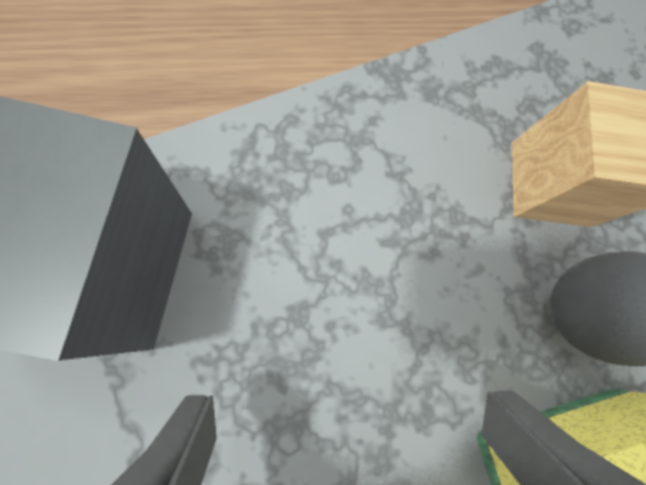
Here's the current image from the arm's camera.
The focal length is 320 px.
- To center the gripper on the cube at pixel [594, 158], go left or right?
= right
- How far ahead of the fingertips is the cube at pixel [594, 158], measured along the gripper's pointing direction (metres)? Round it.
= 0.04
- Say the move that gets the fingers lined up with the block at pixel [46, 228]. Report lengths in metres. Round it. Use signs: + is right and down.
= -0.07, -0.05
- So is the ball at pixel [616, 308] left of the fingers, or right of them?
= right
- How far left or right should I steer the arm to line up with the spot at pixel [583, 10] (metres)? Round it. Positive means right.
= 0.13
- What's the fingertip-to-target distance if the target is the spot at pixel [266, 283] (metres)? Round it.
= 0.06
